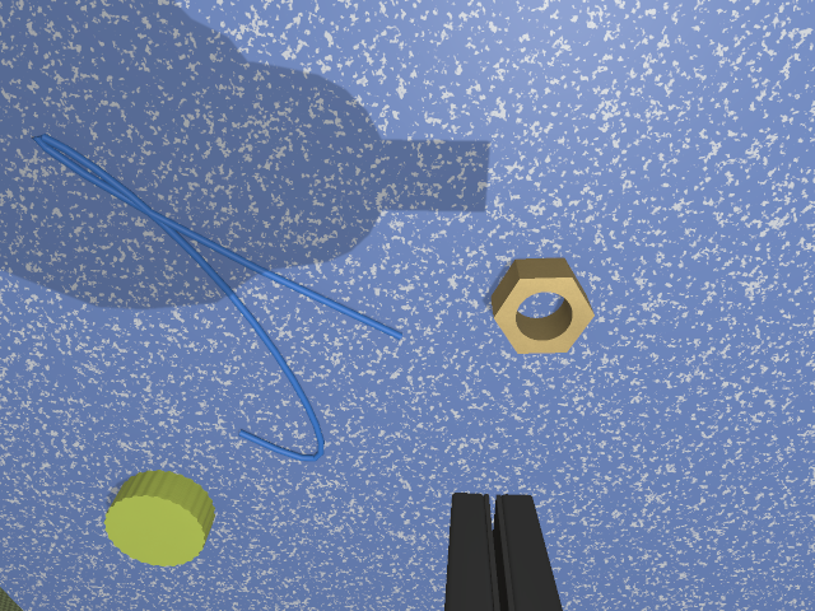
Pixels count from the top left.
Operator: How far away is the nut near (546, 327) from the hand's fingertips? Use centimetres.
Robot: 21.2 centimetres
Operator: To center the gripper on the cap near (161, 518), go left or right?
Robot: Left
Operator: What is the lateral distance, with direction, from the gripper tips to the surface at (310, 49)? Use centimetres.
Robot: 6.0 centimetres left
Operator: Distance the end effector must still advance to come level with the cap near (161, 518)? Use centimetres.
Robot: 19.1 centimetres
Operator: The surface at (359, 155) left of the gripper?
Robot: Yes
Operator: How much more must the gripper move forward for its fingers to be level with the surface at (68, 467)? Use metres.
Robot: 0.210 metres
